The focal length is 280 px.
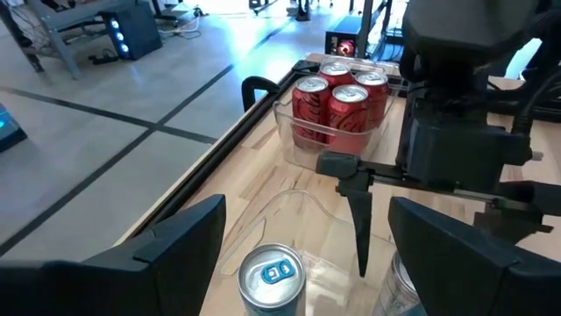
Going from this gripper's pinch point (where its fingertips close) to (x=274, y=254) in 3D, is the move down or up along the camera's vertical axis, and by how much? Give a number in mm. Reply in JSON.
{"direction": "down", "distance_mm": 57}

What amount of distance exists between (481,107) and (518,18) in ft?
0.24

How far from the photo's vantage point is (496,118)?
587 millimetres

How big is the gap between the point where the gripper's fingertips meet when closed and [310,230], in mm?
309

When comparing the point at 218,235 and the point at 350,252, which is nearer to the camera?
the point at 218,235

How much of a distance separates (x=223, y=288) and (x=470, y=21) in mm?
352

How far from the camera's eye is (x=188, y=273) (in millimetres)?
75

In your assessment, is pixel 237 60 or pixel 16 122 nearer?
pixel 16 122

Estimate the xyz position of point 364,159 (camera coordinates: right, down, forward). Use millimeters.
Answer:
(141, -3, 495)

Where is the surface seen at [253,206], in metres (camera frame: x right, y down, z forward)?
(-0.046, 0.072, 0.445)

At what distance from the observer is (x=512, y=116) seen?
0.59m

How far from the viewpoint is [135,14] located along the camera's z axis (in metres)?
3.02

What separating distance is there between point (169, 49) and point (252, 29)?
3.681 feet

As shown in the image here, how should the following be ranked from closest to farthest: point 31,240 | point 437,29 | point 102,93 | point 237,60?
point 437,29
point 31,240
point 102,93
point 237,60

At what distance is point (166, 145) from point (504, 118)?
190.1 cm

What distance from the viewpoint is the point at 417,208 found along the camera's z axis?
93mm

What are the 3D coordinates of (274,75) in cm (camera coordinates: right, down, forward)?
(-8.1, -82.2, 272.3)

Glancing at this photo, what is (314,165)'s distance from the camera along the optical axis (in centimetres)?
49.2

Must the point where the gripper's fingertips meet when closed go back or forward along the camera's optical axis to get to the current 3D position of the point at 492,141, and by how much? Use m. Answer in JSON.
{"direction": "forward", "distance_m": 0.046}

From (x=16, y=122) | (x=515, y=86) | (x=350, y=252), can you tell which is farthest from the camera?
(x=16, y=122)

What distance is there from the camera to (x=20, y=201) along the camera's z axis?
1656 mm

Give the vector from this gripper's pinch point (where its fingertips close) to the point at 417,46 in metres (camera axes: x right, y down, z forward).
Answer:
(0.067, -0.085, 0.052)

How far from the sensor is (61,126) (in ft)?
7.32

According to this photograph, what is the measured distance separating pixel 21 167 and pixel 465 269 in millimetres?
2567

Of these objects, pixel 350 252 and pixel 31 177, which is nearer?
pixel 350 252

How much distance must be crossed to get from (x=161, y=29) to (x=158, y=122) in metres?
2.30

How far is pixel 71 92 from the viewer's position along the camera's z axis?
265.7cm
